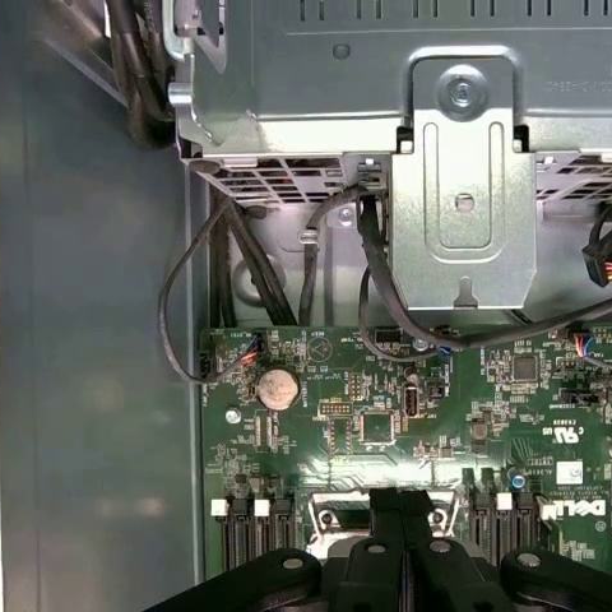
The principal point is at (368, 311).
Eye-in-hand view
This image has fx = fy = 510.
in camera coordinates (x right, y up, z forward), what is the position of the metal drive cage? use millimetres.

(32, 49, 168)

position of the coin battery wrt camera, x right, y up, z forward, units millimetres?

(-45, -36, 247)

